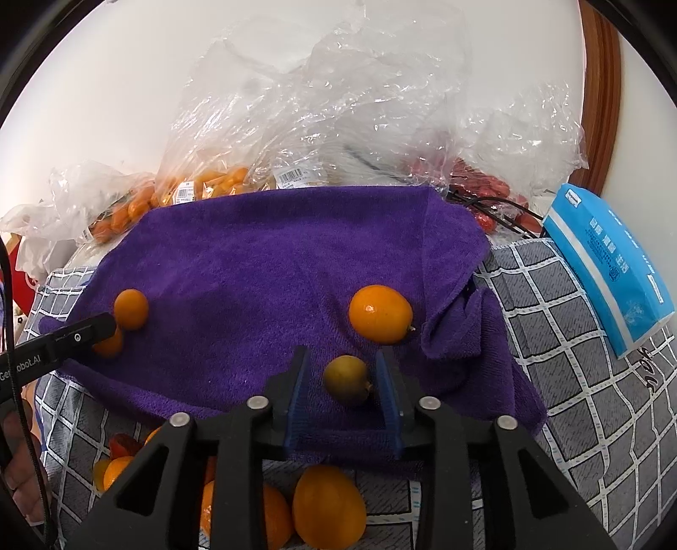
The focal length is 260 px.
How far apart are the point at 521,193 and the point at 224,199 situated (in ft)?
1.10

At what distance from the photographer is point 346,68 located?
0.545 feet

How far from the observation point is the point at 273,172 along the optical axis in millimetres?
242

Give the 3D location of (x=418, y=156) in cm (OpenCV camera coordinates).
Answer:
(7.0, -12.4, 21.5)

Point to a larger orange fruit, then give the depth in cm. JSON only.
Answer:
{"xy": [380, 313], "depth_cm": 13.8}

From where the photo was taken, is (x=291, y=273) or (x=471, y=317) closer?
(x=471, y=317)

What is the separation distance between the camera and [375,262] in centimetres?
20.1

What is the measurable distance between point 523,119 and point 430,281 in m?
0.29

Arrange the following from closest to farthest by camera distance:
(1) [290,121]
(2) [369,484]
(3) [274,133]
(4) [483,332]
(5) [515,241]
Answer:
1. (2) [369,484]
2. (4) [483,332]
3. (5) [515,241]
4. (1) [290,121]
5. (3) [274,133]

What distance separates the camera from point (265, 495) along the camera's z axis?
0.08 metres

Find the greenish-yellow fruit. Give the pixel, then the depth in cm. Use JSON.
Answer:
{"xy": [347, 380], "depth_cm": 11.8}

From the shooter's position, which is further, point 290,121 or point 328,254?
point 290,121

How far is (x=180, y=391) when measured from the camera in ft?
0.43

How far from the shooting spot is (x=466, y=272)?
0.480 feet

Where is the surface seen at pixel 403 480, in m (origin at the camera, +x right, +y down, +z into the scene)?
(0.028, 0.091, 0.097)

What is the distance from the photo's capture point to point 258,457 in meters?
0.06

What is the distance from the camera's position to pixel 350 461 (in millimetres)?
92

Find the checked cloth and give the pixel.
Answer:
(563,381)

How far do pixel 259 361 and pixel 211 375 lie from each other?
33 millimetres

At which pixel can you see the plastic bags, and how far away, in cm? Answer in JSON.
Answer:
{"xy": [339, 119], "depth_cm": 20.3}

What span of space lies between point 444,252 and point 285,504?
0.17 m
